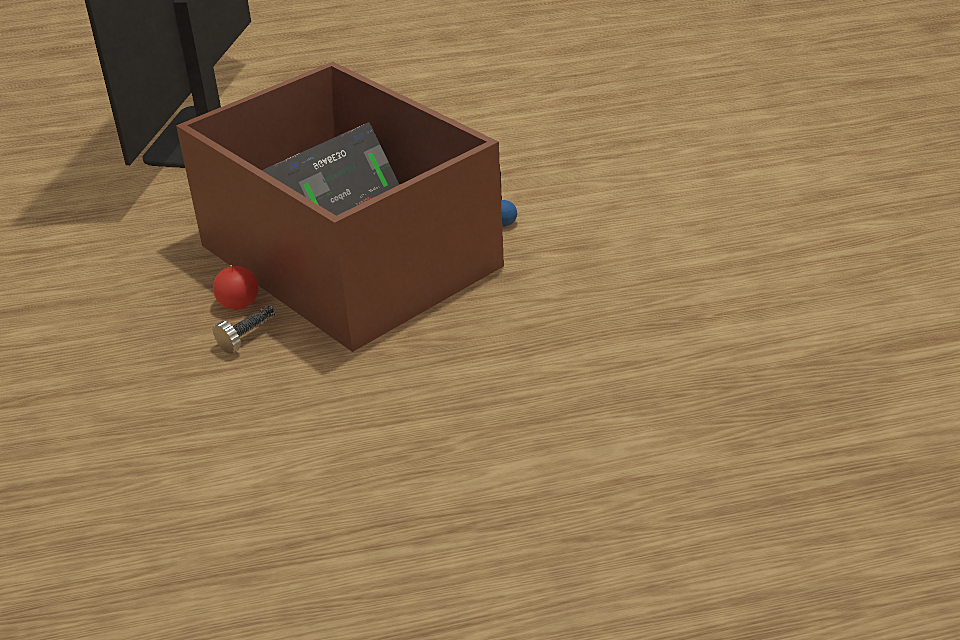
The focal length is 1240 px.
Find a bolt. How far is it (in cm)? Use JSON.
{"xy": [234, 332], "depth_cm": 176.9}
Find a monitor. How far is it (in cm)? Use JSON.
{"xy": [161, 66], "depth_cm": 211.2}
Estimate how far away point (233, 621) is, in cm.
140.2
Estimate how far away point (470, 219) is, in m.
1.839
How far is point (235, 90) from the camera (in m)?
2.477
